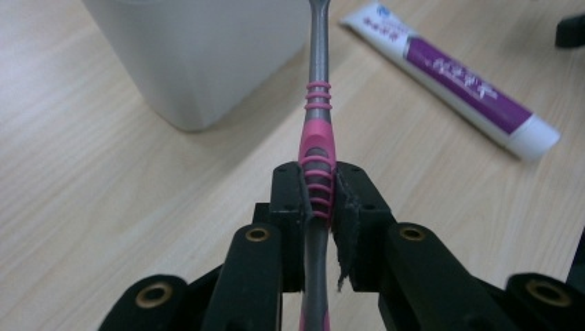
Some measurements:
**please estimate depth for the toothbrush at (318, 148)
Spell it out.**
ninety-eight millimetres

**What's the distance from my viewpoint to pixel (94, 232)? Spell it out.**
one hundred eighty-six millimetres

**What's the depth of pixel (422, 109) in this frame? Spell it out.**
two hundred fifty-two millimetres

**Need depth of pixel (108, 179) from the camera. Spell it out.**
two hundred three millimetres

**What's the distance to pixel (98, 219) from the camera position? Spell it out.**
one hundred ninety millimetres

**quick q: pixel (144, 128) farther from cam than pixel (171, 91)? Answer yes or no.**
yes

